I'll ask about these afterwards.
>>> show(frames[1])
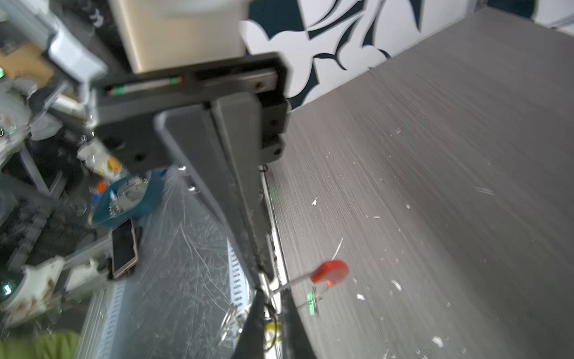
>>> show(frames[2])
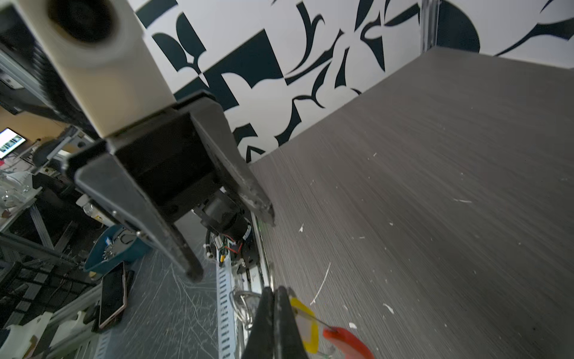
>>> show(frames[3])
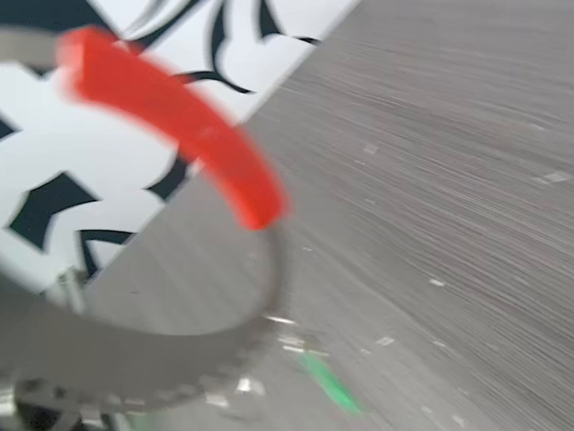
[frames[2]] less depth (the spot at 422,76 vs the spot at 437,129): The spot at 437,129
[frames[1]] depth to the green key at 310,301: 0.377 m
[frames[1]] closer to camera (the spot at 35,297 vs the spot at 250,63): The spot at 250,63
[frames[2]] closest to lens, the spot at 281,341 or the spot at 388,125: The spot at 281,341
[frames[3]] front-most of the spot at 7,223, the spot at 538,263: The spot at 538,263
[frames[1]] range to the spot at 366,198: 0.439 m
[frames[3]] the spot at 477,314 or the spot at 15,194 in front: The spot at 477,314
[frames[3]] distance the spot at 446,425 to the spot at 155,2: 0.586 m
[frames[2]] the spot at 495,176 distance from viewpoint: 0.343 m
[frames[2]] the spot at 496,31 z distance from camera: 0.502 m
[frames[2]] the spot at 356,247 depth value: 0.377 m
